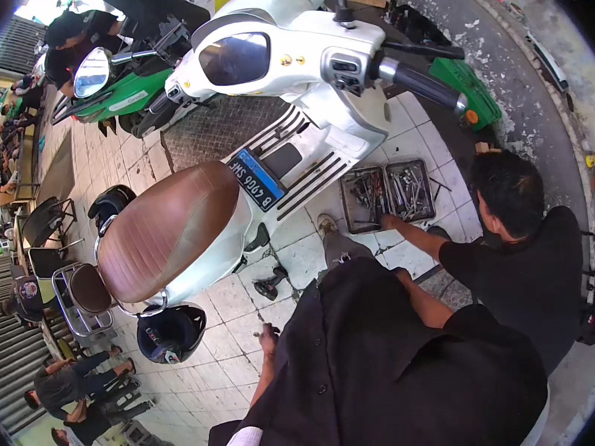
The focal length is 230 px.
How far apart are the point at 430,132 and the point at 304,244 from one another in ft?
3.632

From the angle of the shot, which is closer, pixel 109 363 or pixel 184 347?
pixel 184 347

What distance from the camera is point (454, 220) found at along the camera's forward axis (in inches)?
47.80

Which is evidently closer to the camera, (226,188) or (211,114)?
(226,188)

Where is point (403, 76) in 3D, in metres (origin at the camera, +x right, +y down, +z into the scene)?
(0.129, -0.178, 0.212)

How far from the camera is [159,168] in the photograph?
1431 mm

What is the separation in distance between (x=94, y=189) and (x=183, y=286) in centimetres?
183.3

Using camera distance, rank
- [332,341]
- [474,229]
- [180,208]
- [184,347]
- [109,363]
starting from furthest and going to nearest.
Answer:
[109,363]
[474,229]
[184,347]
[180,208]
[332,341]

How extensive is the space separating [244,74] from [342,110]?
21.0cm

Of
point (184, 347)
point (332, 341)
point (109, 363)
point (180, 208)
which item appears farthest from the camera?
point (109, 363)

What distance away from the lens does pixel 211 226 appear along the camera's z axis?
2.173 feet

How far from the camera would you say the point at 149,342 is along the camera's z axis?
0.668 meters

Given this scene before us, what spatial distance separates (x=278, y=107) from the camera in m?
1.348

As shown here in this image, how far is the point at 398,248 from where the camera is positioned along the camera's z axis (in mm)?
1303

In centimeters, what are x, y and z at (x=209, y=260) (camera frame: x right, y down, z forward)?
(-30.5, 13.0, 74.9)

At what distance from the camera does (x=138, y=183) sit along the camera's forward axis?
1.505m

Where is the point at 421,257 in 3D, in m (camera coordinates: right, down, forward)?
(0.780, 0.209, 1.272)

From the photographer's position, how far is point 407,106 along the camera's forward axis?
1.229m

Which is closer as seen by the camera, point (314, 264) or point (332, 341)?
point (332, 341)

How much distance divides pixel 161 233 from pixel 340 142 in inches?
26.61

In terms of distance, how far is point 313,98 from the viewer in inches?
16.79

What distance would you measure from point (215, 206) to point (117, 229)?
375mm

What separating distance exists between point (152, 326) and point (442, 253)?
118.1cm
